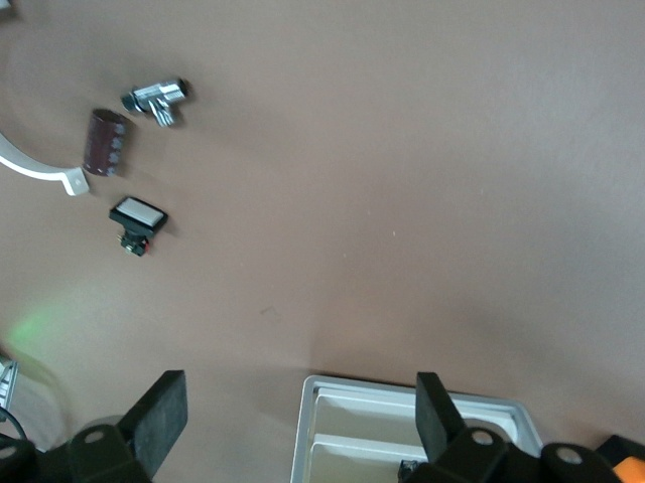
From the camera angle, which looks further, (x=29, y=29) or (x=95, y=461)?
(x=29, y=29)

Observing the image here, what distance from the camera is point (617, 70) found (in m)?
0.326

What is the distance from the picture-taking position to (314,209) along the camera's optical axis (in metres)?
0.414

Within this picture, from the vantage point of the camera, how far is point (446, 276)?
434 millimetres

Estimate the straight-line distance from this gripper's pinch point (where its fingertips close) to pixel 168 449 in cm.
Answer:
5.4

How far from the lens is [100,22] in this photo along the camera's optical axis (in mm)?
351

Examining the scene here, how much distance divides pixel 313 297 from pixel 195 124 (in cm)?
23.0

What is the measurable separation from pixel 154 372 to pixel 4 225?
26.6 cm

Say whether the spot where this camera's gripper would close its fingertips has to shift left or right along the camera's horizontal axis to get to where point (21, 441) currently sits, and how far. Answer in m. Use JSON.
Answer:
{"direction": "left", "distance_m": 0.068}

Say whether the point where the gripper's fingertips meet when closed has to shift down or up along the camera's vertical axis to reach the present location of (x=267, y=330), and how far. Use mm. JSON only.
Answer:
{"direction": "down", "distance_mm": 46}

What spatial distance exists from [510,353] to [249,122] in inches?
15.84

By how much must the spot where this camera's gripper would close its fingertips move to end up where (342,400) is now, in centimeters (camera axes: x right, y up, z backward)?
(3.1, -13.7, -33.6)

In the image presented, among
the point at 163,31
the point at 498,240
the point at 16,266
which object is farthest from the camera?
the point at 16,266

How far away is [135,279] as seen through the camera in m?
0.482

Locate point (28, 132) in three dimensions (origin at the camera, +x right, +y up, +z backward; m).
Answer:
(-0.313, 0.120, -0.408)

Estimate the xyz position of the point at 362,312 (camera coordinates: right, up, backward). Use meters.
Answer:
(0.044, -0.080, -0.468)

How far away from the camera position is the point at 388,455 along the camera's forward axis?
1.446 ft

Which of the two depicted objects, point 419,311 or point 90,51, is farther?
point 419,311

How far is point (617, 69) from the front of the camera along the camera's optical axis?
325 mm

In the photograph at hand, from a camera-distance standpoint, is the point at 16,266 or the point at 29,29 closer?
the point at 29,29

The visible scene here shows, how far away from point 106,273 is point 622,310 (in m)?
0.605

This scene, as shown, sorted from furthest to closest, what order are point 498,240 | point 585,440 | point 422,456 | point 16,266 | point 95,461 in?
point 585,440, point 16,266, point 422,456, point 498,240, point 95,461

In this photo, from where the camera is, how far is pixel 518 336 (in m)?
0.461

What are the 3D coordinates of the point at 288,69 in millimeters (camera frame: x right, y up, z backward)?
(-34, 160, -353)

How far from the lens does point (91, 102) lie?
0.386 meters

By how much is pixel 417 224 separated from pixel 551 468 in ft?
1.075

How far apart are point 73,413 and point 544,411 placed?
0.703m
